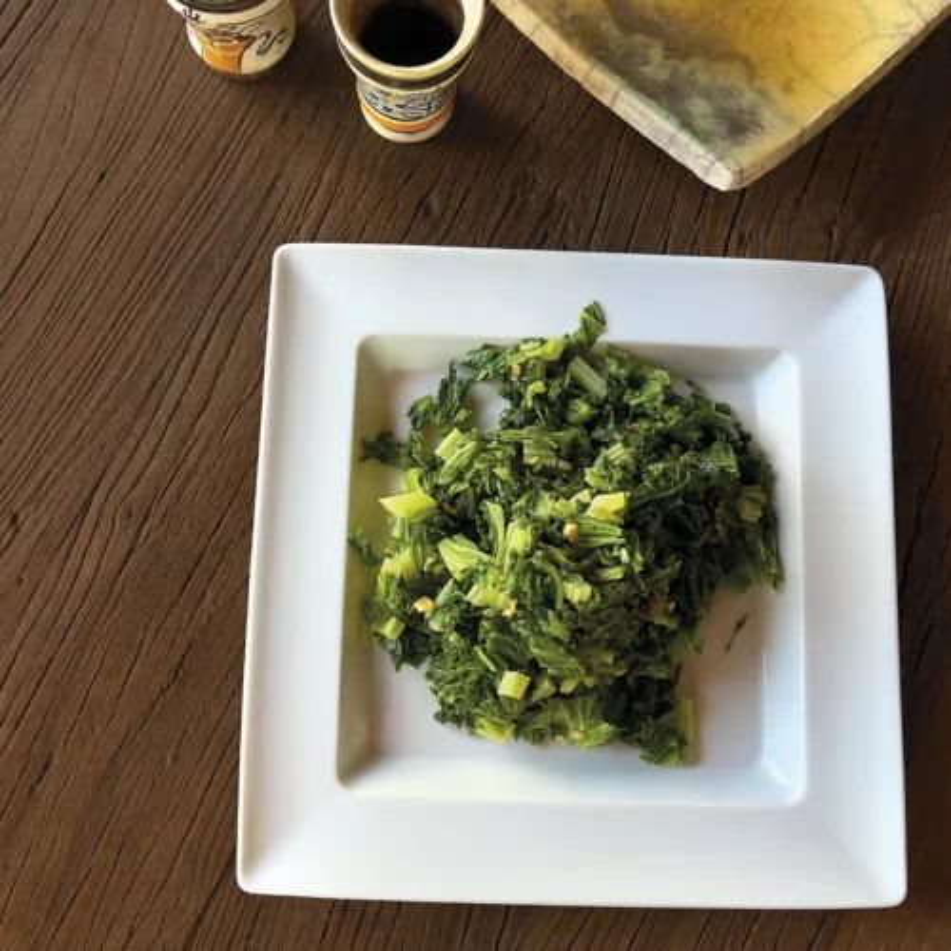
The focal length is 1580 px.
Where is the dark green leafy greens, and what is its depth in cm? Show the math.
Location: (567, 544)
Edges: (499, 738), (628, 354)
Apparent size = sqrt((628 - 499)**2 + (738 - 354)**2) = 405 px
Actual size ~ 15.3 cm
Distance from the camera = focal length * actual size / apparent size = 1580 * 15.3 / 405 = 59.7 cm
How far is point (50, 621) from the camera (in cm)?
63.6
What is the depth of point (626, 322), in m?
0.618
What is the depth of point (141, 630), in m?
0.634
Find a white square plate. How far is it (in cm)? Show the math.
Location: (575, 805)
Edges: (261, 468), (900, 742)
Apparent size = sqrt((900 - 261)**2 + (742 - 468)**2) = 695 px
Actual size ~ 26.6 cm
Distance from the camera = focal length * actual size / apparent size = 1580 * 26.6 / 695 = 60.5 cm
